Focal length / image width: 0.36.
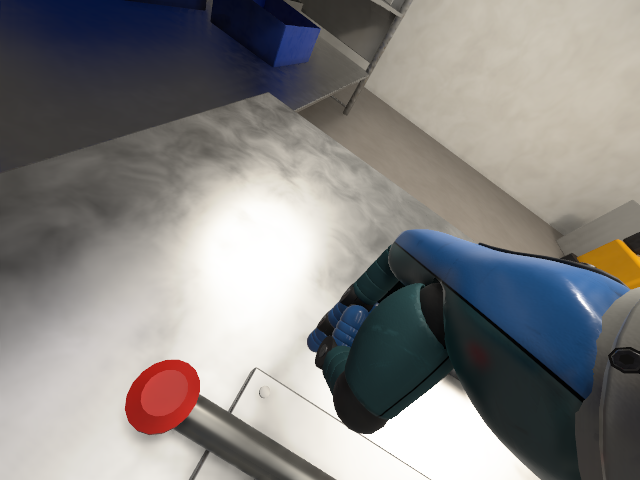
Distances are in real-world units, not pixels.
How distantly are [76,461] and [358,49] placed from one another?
3284 mm

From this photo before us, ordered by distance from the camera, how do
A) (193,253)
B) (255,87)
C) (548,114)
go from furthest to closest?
(548,114) > (255,87) > (193,253)

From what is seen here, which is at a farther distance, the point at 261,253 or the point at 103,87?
the point at 103,87

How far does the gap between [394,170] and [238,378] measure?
2.75m

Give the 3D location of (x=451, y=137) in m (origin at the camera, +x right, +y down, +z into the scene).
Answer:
(2.201, -1.715, 4.165)

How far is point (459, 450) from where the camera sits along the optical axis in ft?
0.79

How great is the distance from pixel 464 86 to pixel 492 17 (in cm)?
77.2

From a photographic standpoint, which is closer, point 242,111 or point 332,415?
point 332,415

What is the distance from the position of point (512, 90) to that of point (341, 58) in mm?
2773

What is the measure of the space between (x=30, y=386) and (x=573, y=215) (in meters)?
6.04

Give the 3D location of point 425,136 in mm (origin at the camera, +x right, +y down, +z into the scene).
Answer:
(1737, -1704, 4098)

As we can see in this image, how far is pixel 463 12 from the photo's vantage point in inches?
129.27

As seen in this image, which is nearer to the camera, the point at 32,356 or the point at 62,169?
the point at 32,356

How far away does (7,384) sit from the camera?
0.14 m

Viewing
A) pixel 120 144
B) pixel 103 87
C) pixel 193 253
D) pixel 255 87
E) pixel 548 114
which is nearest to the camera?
pixel 193 253

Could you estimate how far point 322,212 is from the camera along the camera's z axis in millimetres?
361

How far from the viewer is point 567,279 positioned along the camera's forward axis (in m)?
0.05

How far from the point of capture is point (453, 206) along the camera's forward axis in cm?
282.4

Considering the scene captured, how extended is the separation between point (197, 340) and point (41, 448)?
87mm

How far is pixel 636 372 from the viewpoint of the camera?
0.116 feet

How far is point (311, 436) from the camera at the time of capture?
0.594 feet

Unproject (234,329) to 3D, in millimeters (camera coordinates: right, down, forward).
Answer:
(-73, 76, 212)

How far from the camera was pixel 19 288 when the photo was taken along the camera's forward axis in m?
0.17
